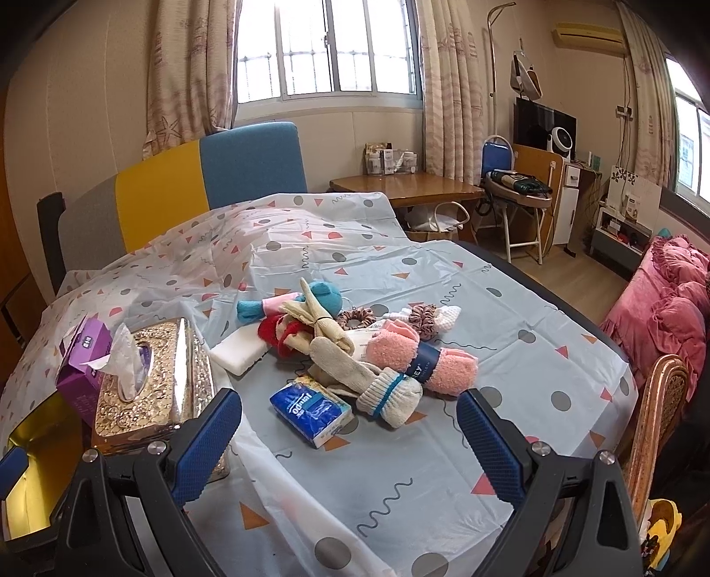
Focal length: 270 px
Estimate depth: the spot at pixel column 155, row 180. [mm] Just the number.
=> 735
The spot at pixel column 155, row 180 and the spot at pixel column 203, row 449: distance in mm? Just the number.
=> 1075
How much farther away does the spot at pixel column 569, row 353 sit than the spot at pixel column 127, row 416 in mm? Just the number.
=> 139
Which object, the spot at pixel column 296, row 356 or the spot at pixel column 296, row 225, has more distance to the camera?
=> spot at pixel column 296, row 225
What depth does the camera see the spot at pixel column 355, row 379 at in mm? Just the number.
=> 271
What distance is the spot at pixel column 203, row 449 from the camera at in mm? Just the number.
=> 73
